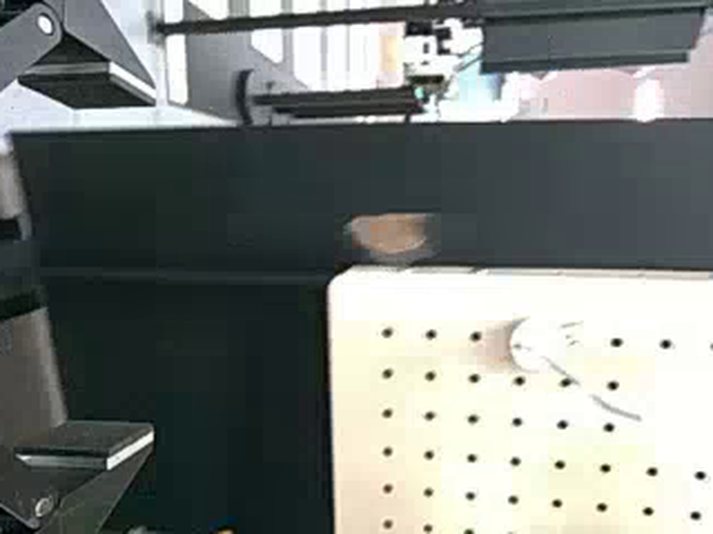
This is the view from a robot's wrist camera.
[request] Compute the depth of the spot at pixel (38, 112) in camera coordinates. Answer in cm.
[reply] about 131.5 cm
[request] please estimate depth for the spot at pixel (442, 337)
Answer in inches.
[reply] about 12.3 in
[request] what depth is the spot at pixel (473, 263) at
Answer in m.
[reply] about 0.328 m
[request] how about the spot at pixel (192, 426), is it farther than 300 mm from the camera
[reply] yes
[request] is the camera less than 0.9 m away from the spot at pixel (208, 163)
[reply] yes
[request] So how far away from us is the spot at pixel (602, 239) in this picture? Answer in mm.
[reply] about 306 mm
